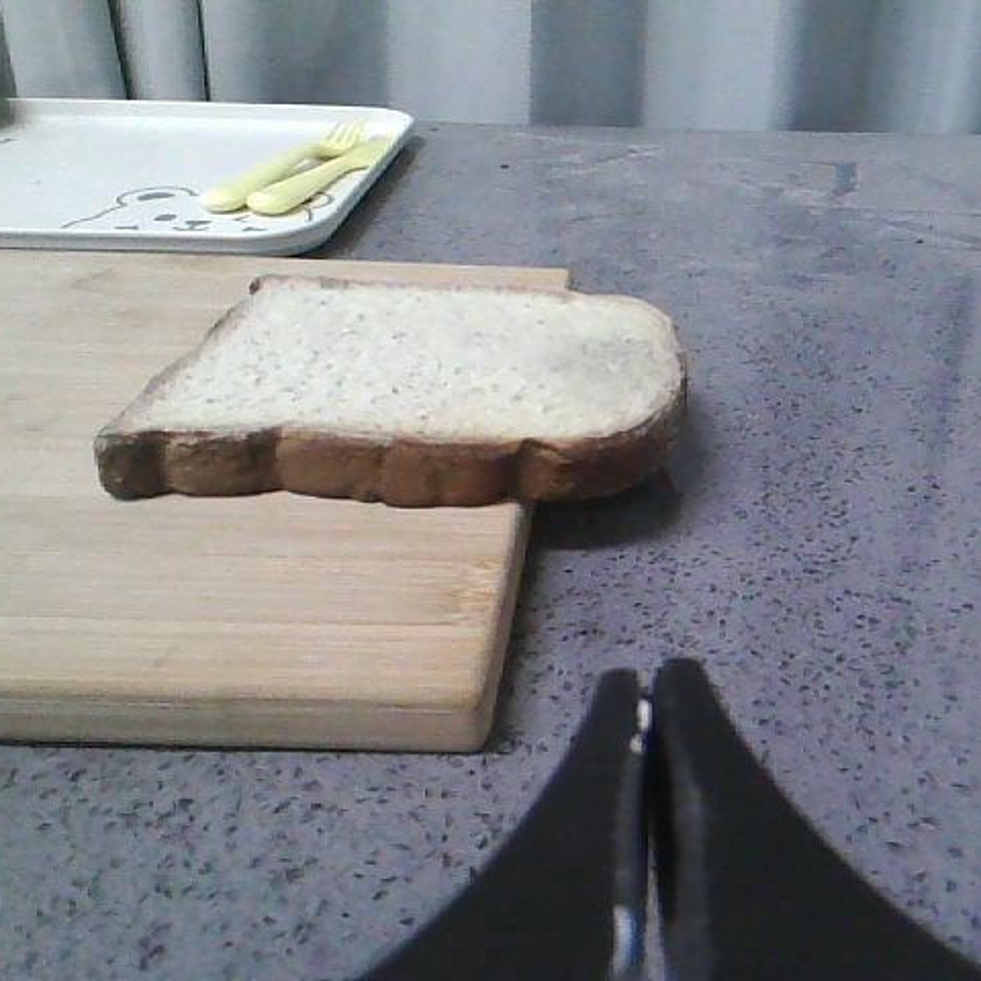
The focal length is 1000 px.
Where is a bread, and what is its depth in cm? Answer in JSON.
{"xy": [413, 397], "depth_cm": 26.4}
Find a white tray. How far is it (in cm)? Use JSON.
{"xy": [97, 172], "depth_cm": 55.1}
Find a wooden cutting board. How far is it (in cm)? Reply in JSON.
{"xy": [272, 618], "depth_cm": 21.1}
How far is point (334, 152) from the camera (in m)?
0.59
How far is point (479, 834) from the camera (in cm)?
18.5
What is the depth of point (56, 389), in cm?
30.0
